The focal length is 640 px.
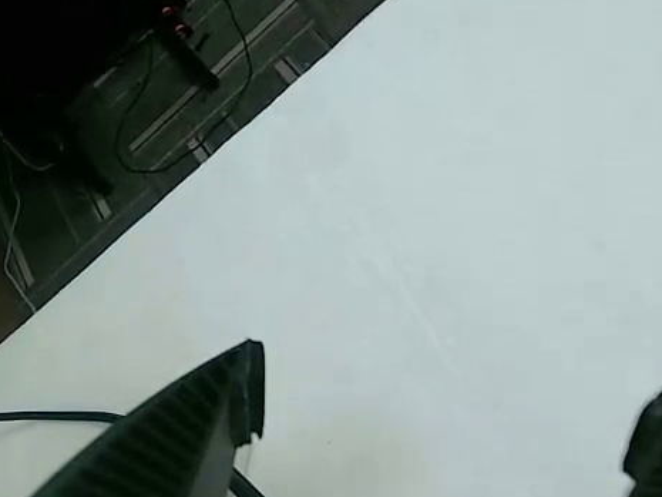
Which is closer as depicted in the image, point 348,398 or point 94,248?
point 348,398

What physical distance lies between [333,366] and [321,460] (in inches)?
1.63

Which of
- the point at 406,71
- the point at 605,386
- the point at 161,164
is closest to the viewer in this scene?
the point at 605,386

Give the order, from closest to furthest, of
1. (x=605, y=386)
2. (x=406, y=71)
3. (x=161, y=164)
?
(x=605, y=386) < (x=406, y=71) < (x=161, y=164)

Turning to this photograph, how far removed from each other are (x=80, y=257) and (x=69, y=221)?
108 mm

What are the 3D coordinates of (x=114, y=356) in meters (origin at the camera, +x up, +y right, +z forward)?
(-0.058, -0.117, 0.340)

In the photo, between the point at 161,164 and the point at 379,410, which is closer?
the point at 379,410

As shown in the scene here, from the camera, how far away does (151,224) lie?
0.359 m

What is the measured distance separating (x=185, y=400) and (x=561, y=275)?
0.633 feet

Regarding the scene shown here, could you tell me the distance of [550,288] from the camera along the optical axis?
264 millimetres

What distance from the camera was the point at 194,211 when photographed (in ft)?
1.148

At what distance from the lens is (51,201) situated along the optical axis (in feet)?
5.042

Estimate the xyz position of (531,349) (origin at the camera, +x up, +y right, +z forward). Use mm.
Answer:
(-40, 80, 259)

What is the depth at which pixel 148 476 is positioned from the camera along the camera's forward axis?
0.093 metres

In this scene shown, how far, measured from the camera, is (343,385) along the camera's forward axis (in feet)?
0.933

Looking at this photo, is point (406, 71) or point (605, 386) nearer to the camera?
point (605, 386)

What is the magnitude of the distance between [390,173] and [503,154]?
0.169 ft

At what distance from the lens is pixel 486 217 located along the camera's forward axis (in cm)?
28.4

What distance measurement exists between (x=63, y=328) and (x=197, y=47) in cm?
125.1

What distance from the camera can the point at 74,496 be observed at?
8.7 centimetres

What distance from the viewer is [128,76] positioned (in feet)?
5.125

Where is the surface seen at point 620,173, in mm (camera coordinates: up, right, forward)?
(30, 117, 269)

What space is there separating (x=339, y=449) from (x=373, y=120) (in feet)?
0.521
